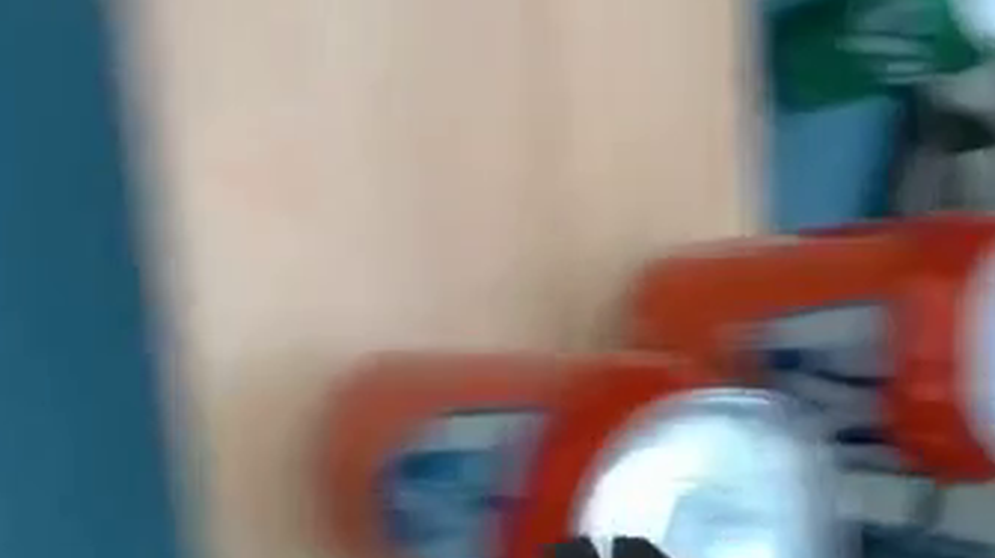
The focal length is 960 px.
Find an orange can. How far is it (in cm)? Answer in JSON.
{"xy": [934, 325], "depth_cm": 20.3}
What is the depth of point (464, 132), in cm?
26.5
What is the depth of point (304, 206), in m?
0.243
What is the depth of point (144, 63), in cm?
22.1
